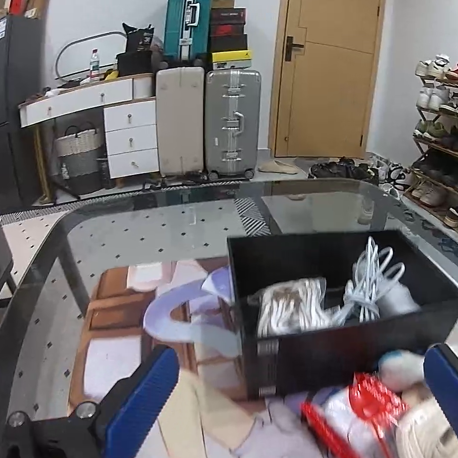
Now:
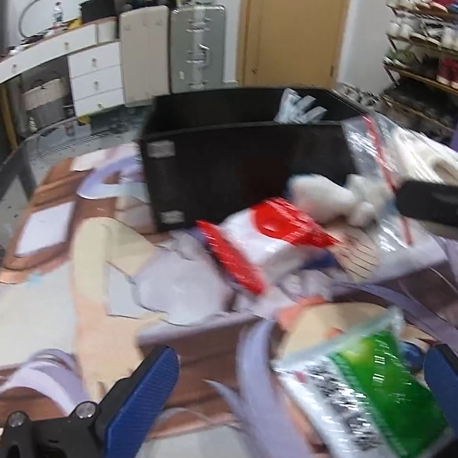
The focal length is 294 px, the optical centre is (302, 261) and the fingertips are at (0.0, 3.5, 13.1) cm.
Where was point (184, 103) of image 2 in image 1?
[260, 249]
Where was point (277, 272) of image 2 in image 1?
[372, 449]
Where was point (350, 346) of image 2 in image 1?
out of view
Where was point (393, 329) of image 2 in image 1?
out of view
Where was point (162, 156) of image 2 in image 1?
[266, 349]
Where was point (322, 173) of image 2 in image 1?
[408, 347]
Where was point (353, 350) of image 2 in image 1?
out of view
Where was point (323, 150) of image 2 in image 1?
[411, 331]
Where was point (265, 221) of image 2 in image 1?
[362, 407]
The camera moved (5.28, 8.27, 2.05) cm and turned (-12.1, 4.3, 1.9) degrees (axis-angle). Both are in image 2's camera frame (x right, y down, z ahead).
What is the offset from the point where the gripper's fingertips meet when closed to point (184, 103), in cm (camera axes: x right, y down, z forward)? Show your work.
Same point in image 1: (260, 249)
Lens distortion: too large to triangulate
Estimated depth: about 22.9 cm
Right of the camera: about -11.0 cm
Down from the camera: about -14.7 cm
Offset = (right, down, depth) - fingertips = (-11.0, -14.7, 22.9) - (0.0, 3.5, 13.1) = (-11.0, -18.2, 9.8) cm
Between the fingers? no
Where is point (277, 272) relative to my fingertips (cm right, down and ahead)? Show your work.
Same point in image 1: (372, 449)
Lens distortion: too large to triangulate
Estimated depth: about 16.4 cm
Right of the camera = (x - centre x) * depth / focal length = (277 - 302) * 16.4 / 294 = -1.4 cm
Down from the camera = (y - centre y) * depth / focal length = (272 - 261) * 16.4 / 294 = 0.6 cm
Offset = (right, down, depth) - fingertips = (-1.4, 0.6, 16.4) - (0.0, 3.5, 13.1) = (-1.4, -2.9, 3.3) cm
Between the fingers? no
